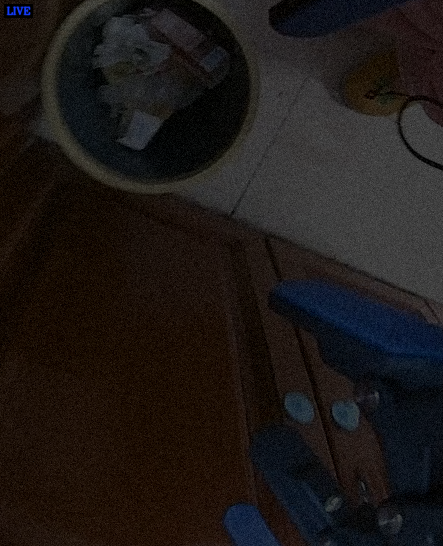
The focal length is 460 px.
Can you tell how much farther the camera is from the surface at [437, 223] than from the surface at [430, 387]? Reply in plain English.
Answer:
With the surface at [430, 387] set to zero depth, the surface at [437, 223] sits at 0.780 m.
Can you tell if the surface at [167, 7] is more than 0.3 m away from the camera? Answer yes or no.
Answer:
Yes.
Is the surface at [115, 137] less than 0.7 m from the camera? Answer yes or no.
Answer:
Yes.
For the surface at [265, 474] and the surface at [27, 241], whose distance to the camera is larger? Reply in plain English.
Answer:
When the surface at [265, 474] and the surface at [27, 241] are compared by camera distance, the farther is the surface at [27, 241].
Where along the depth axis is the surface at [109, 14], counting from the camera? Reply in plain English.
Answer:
The distance from the camera to the surface at [109, 14] comes out to 0.480 m.
